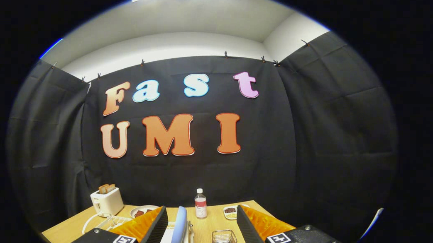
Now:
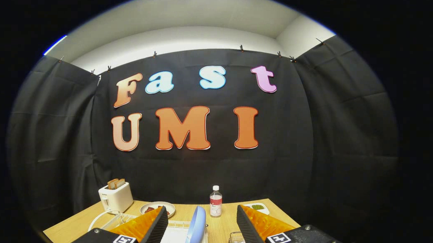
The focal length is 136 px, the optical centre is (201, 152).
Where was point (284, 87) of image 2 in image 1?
[266, 92]
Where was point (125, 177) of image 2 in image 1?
[115, 182]
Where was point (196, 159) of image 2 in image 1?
[182, 165]
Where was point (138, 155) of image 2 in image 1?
[127, 161]
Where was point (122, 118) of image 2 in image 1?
[111, 126]
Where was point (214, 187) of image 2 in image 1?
[198, 190]
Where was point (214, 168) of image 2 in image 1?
[199, 172]
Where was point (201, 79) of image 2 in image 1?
[185, 87]
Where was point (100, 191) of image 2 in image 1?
[92, 195]
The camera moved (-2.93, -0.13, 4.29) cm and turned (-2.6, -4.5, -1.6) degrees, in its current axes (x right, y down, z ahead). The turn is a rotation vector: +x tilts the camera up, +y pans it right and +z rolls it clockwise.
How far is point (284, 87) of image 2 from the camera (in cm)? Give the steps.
Match in image 1: (266, 92)
Lens distortion: too large to triangulate
Depth by eye ~ 72.6 cm
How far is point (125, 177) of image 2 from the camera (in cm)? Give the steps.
Match in image 1: (115, 182)
Lens distortion: too large to triangulate
Depth by eye ~ 86.3 cm
